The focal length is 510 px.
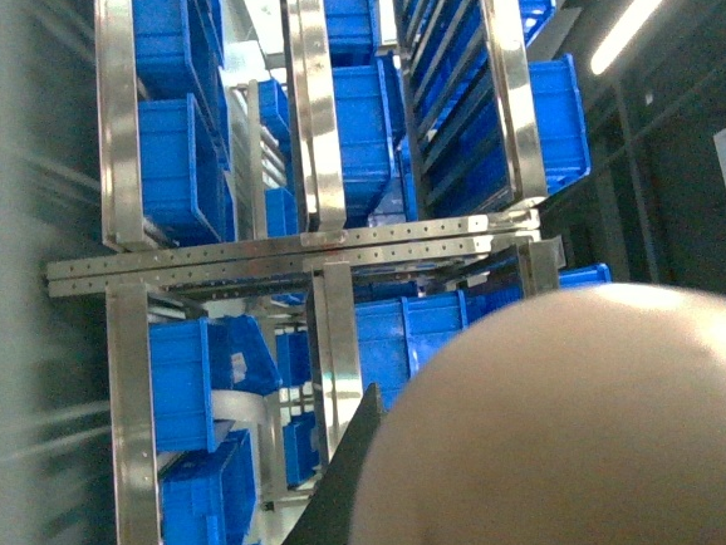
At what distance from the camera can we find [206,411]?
4.456 ft

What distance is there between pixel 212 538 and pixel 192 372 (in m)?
0.473

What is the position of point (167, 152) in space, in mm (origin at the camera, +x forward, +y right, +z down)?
(1435, -554, -341)

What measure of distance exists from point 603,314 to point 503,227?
1.494 meters

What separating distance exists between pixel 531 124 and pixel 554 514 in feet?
4.861

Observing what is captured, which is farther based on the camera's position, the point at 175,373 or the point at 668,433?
the point at 175,373

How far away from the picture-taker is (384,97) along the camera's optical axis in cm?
147.1

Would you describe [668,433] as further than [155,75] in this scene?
No

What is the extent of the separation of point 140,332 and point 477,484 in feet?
4.751

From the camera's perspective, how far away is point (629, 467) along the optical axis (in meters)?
0.048

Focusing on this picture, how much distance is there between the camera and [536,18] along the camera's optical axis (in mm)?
1565

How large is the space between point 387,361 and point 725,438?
4.522ft

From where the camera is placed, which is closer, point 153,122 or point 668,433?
point 668,433

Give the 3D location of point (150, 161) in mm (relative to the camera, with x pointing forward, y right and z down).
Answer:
(1431, -602, -315)

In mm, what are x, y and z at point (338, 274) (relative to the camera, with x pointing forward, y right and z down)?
(1396, -68, 6)

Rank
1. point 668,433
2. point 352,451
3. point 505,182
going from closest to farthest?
point 668,433 < point 352,451 < point 505,182

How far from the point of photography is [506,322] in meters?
0.068

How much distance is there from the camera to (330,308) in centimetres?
140.1

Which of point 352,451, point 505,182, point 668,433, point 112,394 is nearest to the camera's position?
point 668,433

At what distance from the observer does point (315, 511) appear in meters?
0.079

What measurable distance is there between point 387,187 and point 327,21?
1.716ft

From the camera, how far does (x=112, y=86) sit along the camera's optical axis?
1.411 m

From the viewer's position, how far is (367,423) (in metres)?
0.095
